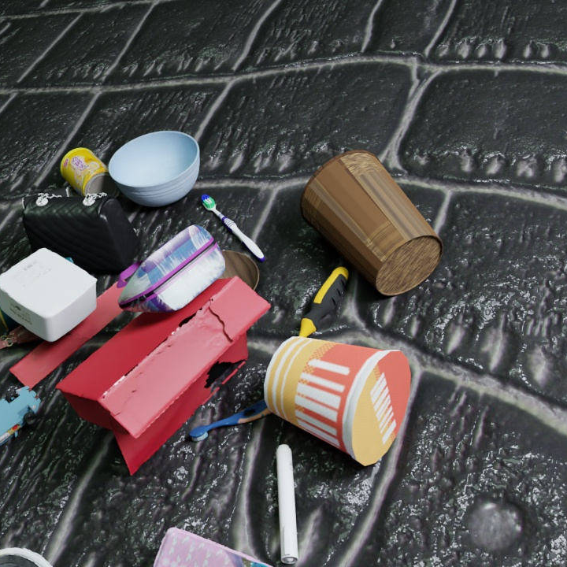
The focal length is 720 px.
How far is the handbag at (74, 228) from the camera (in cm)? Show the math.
Edge pixels: (25, 231), (137, 236)
Physical size across the line of sight ≈ 17.0 cm
Size in pixels = √((137 − 25)² + (236 − 231)²) = 112 px
Depth = focal length × physical size ÷ size in pixels = 720 × 17.0 ÷ 112 = 109.3 cm
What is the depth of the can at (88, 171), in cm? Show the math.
Edge pixels: (69, 150), (114, 196)
Physical size across the line of sight ≈ 10.9 cm
Size in pixels = √((114 − 69)² + (196 − 150)²) = 64 px
Depth = focal length × physical size ÷ size in pixels = 720 × 10.9 ÷ 64 = 122.6 cm
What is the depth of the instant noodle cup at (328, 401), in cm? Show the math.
Edge pixels: (263, 398), (409, 398)
Physical size across the line of sight ≈ 16.0 cm
Size in pixels = 409 − 263 = 146 px
Depth = focal length × physical size ÷ size in pixels = 720 × 16.0 ÷ 146 = 78.9 cm
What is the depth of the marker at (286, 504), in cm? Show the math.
Edge pixels: (283, 443), (289, 564)
Physical size across the line of sight ≈ 12.7 cm
Size in pixels = √((289 − 283)² + (564 − 443)²) = 121 px
Depth = focal length × physical size ÷ size in pixels = 720 × 12.7 ÷ 121 = 75.6 cm
